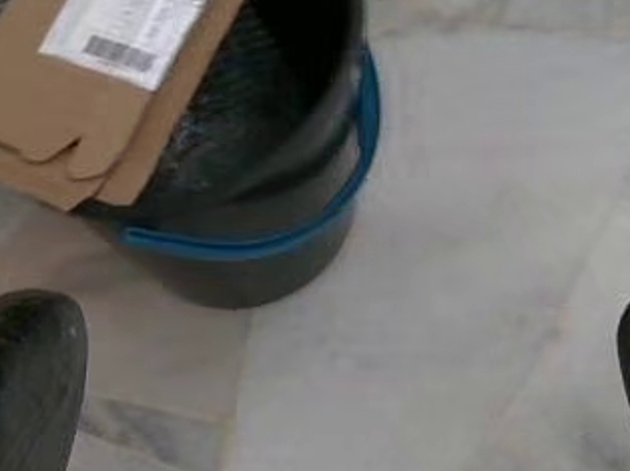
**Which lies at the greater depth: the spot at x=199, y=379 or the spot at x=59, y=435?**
spot at x=199, y=379

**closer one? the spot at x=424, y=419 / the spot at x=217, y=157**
spot at x=217, y=157

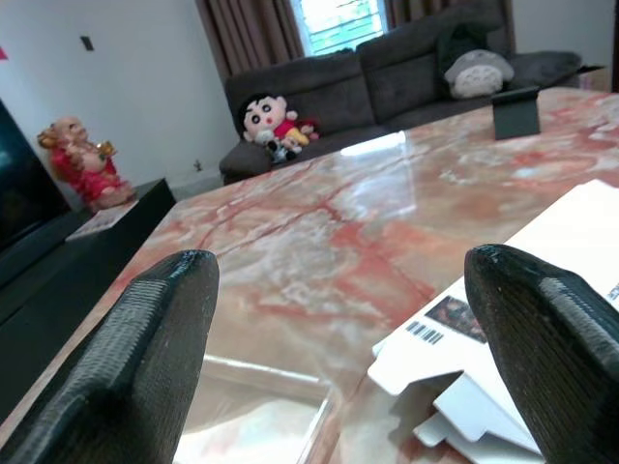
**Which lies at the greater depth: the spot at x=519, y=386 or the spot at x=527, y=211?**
spot at x=527, y=211

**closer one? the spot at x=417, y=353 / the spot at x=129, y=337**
spot at x=129, y=337

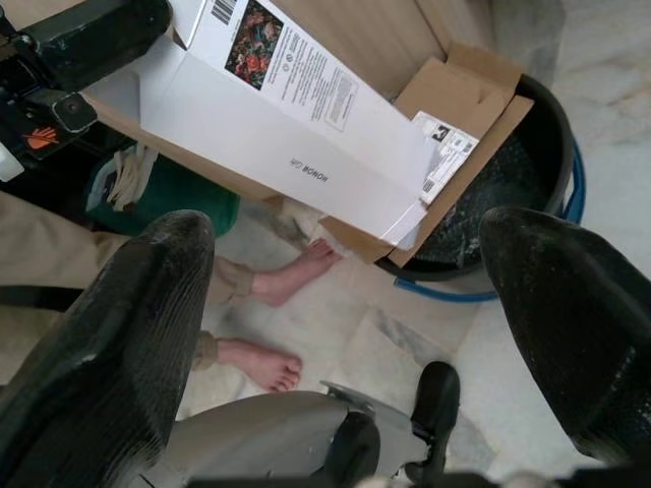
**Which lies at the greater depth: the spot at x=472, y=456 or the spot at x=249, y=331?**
spot at x=249, y=331

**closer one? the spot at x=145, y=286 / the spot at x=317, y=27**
spot at x=145, y=286

